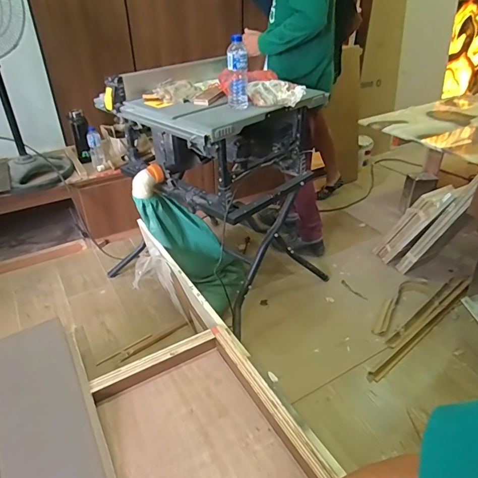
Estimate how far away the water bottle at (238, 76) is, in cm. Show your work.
Edges: (236, 33), (237, 109)
True size ≈ 22.9 cm
Size in pixels = √((237 - 236)² + (109 - 33)²) = 76 px
Focal length ≈ 380 px
Depth = focal length × true size / size in pixels = 380 × 22.9 / 76 = 114.5 cm
